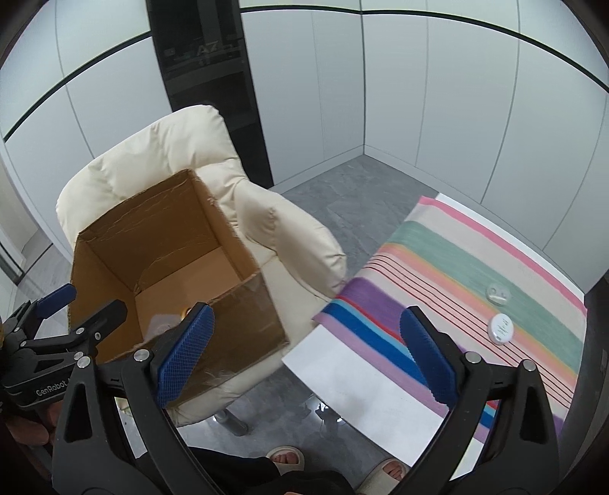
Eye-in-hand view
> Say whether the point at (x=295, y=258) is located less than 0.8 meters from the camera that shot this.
Yes
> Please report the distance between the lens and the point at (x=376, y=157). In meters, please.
1.518 meters
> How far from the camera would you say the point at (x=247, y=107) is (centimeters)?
91.4 centimeters
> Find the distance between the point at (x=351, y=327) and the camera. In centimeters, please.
34.1 centimeters
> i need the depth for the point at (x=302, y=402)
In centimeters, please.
62.3 centimeters
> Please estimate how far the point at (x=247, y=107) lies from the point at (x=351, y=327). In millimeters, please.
986 millimeters
